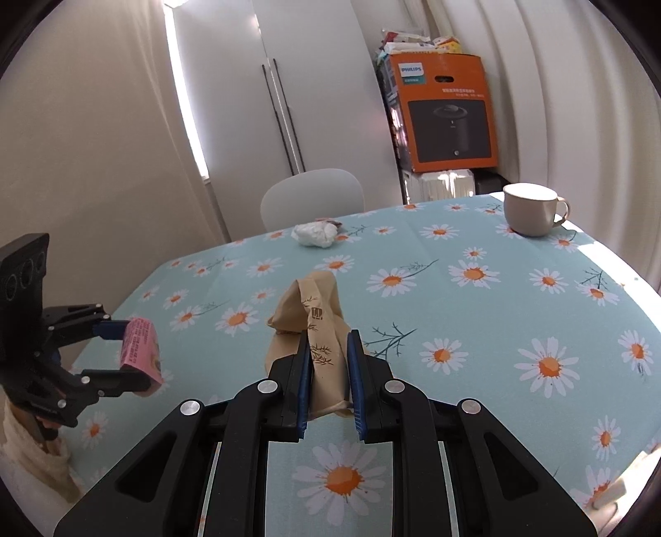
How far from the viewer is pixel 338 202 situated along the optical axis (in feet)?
2.98

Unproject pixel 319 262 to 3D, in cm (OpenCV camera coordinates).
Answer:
(-0.9, -2.1, 39.7)

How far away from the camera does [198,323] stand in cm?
32.8

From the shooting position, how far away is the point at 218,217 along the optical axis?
53.12 inches

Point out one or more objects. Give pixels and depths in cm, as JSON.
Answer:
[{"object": "crumpled brown paper bag", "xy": [308, 306], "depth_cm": 12.1}, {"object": "beige cup", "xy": [533, 214], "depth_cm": 27.6}, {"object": "white chair", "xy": [314, 194], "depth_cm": 91.3}, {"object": "crumpled white tissue", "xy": [314, 234], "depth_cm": 42.9}]

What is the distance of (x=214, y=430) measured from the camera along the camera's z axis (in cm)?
6.5

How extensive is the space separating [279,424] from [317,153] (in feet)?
4.16

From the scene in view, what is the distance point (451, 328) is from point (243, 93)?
135.3 centimetres

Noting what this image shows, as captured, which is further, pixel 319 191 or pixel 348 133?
pixel 348 133

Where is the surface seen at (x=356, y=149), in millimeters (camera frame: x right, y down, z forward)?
(158, -625, 1142)

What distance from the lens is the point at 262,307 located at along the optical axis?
326 millimetres

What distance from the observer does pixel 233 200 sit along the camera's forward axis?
1300mm

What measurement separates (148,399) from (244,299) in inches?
7.73

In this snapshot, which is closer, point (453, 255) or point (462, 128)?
point (453, 255)

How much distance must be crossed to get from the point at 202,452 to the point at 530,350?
0.24 meters

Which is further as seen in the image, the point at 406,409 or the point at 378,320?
the point at 378,320

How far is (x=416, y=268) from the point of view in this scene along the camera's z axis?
12.46 inches

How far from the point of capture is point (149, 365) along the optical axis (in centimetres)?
14.2
